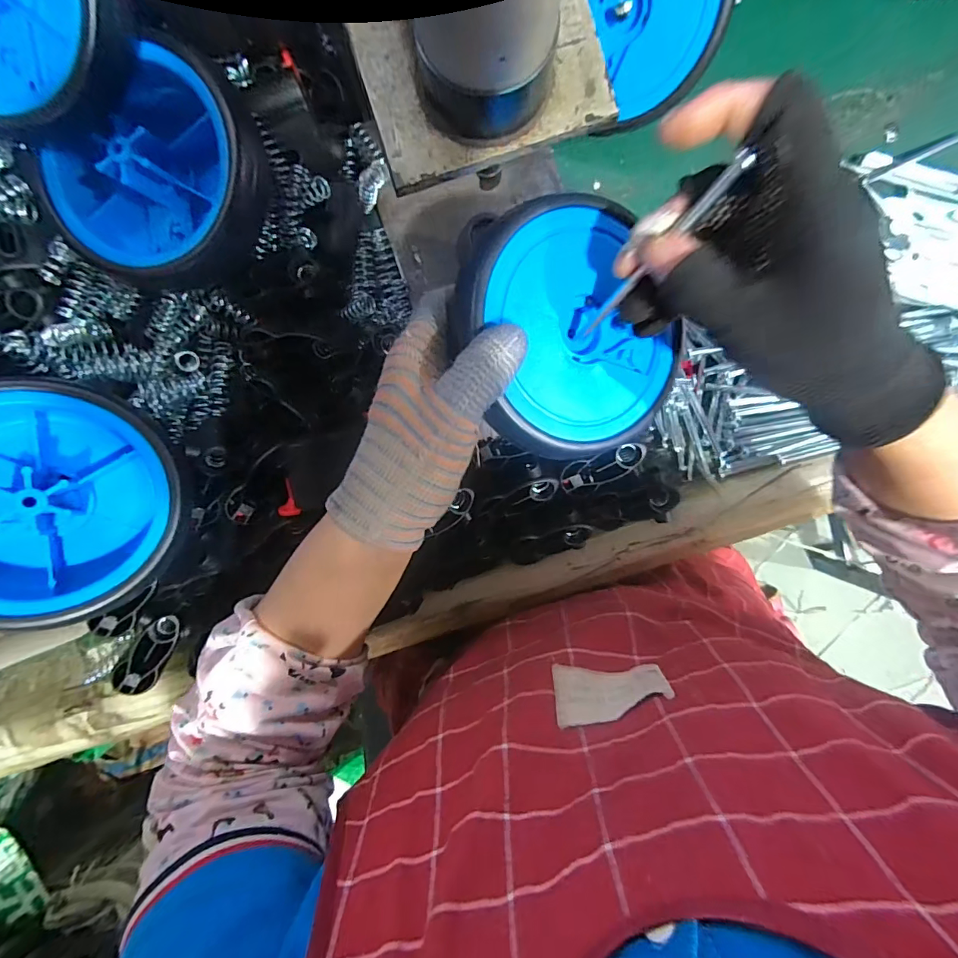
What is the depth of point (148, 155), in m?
0.25
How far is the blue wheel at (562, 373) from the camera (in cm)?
25.9
